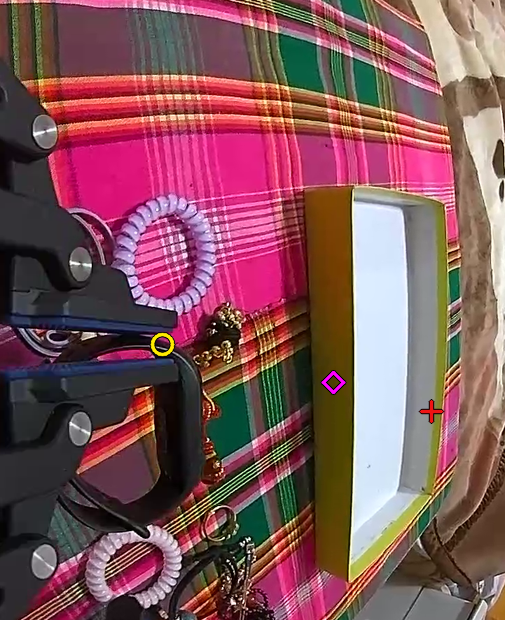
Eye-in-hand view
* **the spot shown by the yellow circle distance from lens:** 12cm.
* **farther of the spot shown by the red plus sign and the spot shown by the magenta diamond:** The spot shown by the red plus sign.
